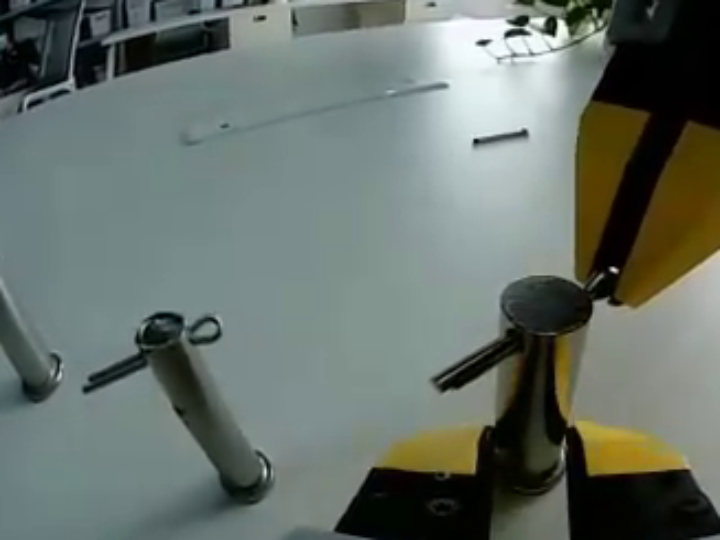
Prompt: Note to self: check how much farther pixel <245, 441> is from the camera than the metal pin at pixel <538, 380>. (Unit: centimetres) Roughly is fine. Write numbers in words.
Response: Four centimetres

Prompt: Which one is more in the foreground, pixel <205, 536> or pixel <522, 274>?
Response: Pixel <205, 536>

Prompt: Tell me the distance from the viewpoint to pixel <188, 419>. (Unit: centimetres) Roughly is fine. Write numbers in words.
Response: Eleven centimetres

